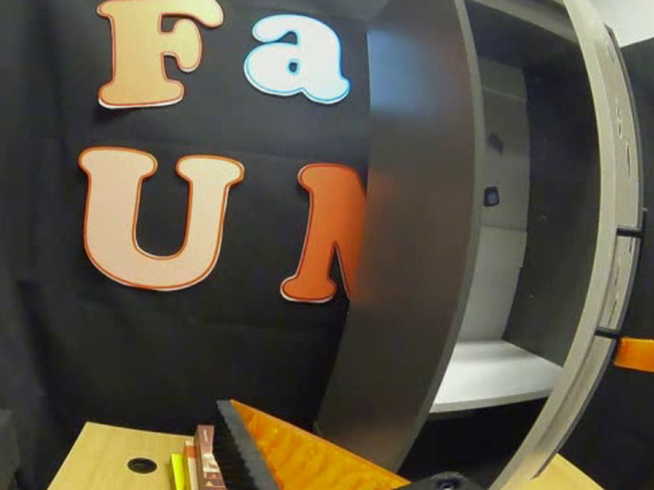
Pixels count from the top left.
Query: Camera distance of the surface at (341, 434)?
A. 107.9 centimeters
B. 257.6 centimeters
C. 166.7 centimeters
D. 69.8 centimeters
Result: D
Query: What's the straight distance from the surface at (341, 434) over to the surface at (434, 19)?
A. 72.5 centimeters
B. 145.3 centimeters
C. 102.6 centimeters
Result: A
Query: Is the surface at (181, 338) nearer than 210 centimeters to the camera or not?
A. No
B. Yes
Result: B
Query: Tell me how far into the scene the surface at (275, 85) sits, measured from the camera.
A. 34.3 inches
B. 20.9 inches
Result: A
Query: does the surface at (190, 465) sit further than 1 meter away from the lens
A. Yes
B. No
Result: B
